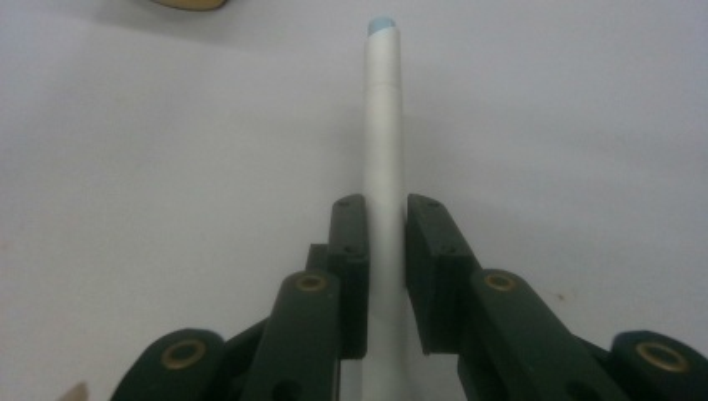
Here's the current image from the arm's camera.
Question: the depth at the surface at x=675, y=350?
Options: 5 centimeters | 11 centimeters
Answer: 5 centimeters

Question: Quick one: depth of the surface at x=394, y=244?
Options: 4 centimeters | 9 centimeters | 2 centimeters
Answer: 9 centimeters

Question: Estimate depth: the surface at x=109, y=94.
Options: 49 centimeters | 30 centimeters | 11 centimeters | 18 centimeters
Answer: 18 centimeters

Question: distance camera the white marker at pixel x=383, y=117
Options: 34 centimeters | 18 centimeters | 9 centimeters | 5 centimeters
Answer: 9 centimeters

Question: What distance is the surface at x=693, y=203 from the camera at?
Options: 22 centimeters | 56 centimeters | 13 centimeters | 35 centimeters
Answer: 13 centimeters

Question: is the surface at x=181, y=234 further away than 30 centimeters from cam
Options: No | Yes
Answer: No

Question: Can you tell how far the surface at x=439, y=134 is from the camera?
Options: 35 centimeters | 15 centimeters | 10 centimeters | 23 centimeters
Answer: 15 centimeters

Question: Find the distance between the surface at x=47, y=116 and the camera.
Options: 17 centimeters | 8 centimeters | 6 centimeters | 12 centimeters
Answer: 17 centimeters

